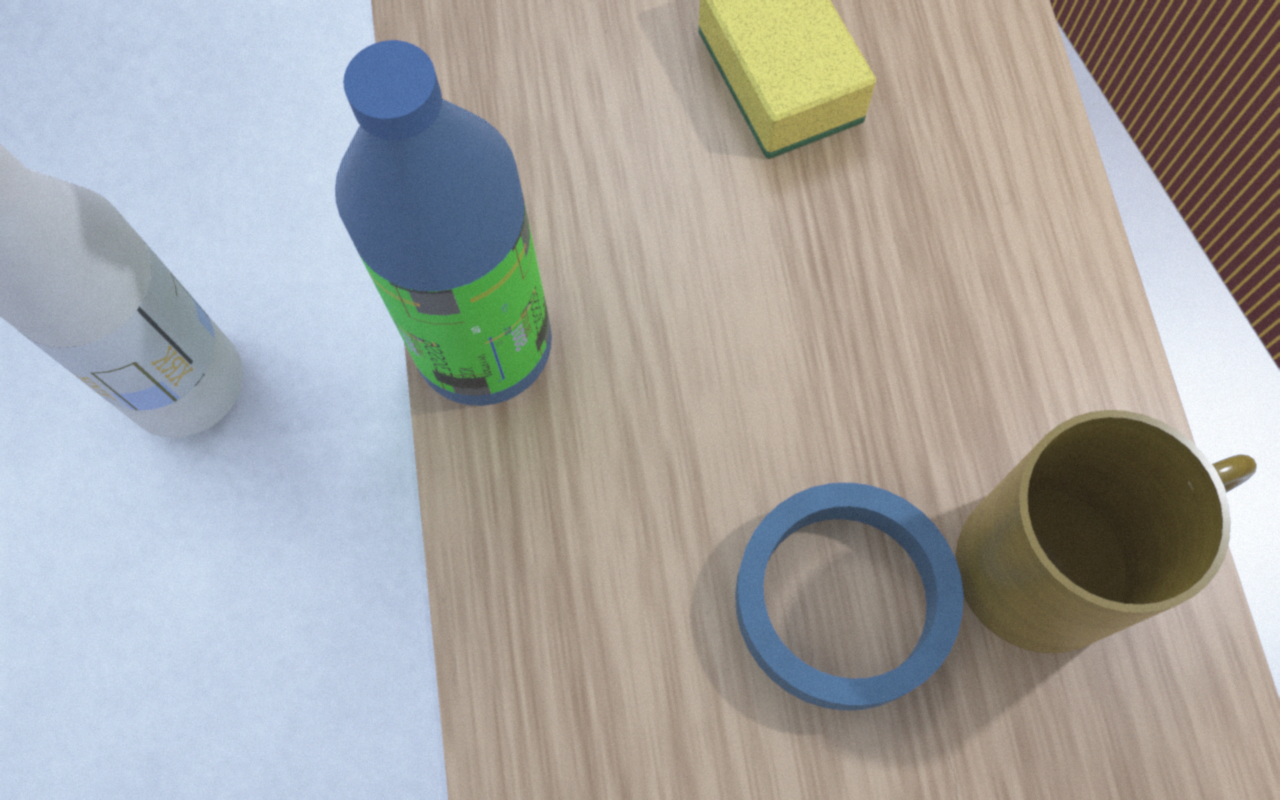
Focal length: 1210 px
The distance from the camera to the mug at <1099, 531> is 0.556 metres.
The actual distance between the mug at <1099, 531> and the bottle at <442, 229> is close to 0.332 metres.
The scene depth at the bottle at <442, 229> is 0.433 metres.
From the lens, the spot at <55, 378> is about 0.597 metres away.
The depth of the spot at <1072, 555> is 0.553 metres.
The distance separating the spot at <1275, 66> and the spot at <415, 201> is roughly 0.785 metres.
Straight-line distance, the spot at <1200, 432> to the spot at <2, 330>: 0.592 metres.
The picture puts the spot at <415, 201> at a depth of 0.423 metres.
